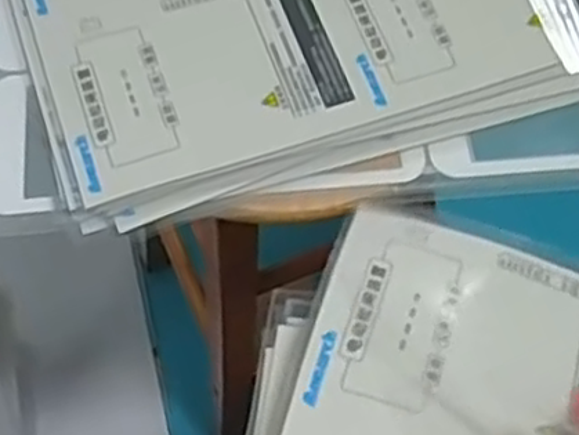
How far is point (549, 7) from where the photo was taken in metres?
0.607

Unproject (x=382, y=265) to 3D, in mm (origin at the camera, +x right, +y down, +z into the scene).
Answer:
(51, 26, 505)

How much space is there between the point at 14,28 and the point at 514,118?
0.330 meters

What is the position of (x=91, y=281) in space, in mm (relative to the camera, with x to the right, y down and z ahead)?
(-249, 80, 1166)

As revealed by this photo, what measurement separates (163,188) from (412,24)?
198mm

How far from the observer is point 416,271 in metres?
0.508

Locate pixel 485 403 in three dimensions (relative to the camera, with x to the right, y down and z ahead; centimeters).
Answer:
(9.8, 9.3, 46.0)

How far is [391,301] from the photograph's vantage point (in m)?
0.495

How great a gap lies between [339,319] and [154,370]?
72.8 centimetres

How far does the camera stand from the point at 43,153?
56.8 centimetres

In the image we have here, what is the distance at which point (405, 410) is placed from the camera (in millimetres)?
458

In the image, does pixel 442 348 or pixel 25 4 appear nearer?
pixel 442 348

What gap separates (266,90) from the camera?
0.582m

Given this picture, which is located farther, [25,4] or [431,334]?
[25,4]

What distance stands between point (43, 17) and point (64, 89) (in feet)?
0.192

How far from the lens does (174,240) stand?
38.07 inches

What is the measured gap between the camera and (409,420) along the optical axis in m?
0.456

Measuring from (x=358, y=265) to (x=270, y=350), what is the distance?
0.261 feet

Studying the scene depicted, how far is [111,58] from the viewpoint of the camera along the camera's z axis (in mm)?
590

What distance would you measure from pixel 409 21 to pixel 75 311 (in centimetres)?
69.8
